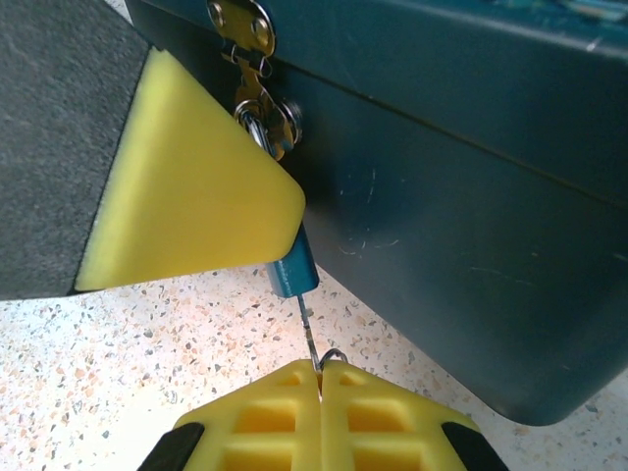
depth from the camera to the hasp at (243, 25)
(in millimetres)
About 74 millimetres
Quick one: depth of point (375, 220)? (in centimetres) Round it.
About 8 centimetres
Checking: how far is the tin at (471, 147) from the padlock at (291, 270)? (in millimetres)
About 43 millimetres
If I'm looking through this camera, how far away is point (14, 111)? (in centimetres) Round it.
About 4 centimetres
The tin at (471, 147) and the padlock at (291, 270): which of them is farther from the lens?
The padlock
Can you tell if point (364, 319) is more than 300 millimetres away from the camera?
No
